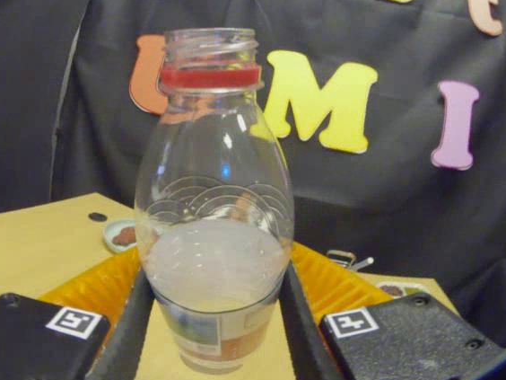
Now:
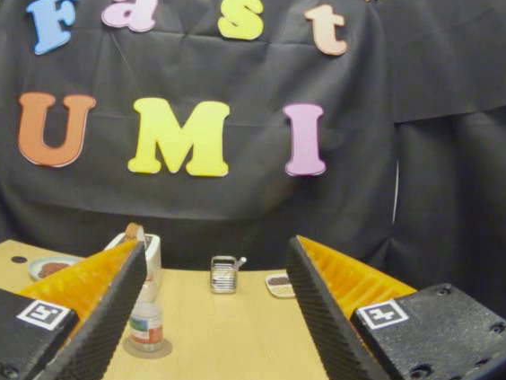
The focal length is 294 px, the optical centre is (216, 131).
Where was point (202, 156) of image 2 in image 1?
[340, 126]
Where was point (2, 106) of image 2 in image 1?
[115, 47]
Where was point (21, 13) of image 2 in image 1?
out of view
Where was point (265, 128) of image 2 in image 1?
[415, 103]
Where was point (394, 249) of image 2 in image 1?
[501, 271]
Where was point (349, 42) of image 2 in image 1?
[504, 24]
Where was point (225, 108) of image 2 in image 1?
[372, 73]
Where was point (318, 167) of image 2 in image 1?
[466, 161]
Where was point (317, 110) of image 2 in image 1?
[473, 92]
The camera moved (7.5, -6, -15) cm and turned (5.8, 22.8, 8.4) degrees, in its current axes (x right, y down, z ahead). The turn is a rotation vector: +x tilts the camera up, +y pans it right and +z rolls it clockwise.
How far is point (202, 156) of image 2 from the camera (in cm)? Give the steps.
Match in image 1: (340, 126)
Lens distortion: too large to triangulate
Depth ~ 102.2 cm
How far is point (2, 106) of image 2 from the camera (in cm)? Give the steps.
Match in image 1: (115, 47)
Lens distortion: too large to triangulate
Depth ~ 101.8 cm
